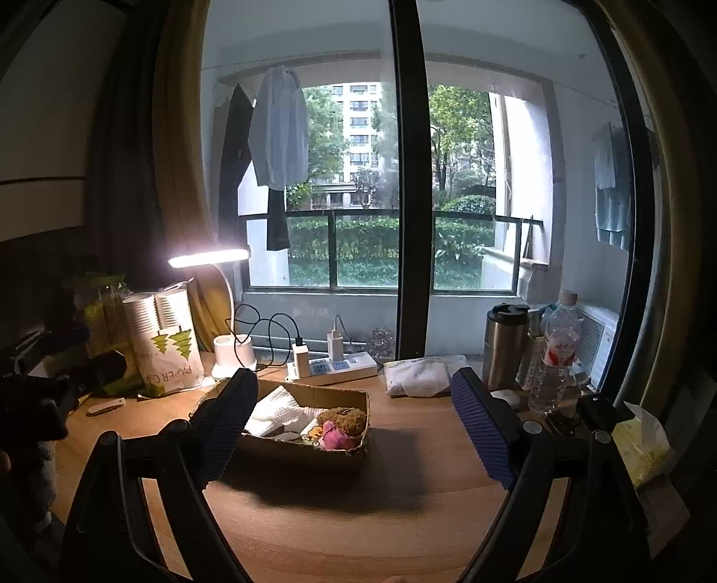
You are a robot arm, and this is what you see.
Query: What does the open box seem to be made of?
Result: The open box seems to be made of cardboard.
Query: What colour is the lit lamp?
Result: White
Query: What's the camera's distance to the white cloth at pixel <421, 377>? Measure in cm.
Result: Seen from the camera, the white cloth at pixel <421, 377> lies at a depth of 50.9 centimetres.
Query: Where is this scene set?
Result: At a desk by a window
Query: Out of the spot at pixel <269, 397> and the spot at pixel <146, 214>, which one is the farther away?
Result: Of the spot at pixel <269, 397> and the spot at pixel <146, 214>, the one farther from the camera is the spot at pixel <146, 214>.
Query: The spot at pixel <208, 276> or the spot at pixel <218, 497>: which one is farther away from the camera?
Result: Between the spot at pixel <218, 497> and the spot at pixel <208, 276>, the one that lies farther from the camera is the spot at pixel <208, 276>.
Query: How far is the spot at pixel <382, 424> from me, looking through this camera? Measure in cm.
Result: The z-distance from the camera to the spot at pixel <382, 424> is 42.8 centimetres.
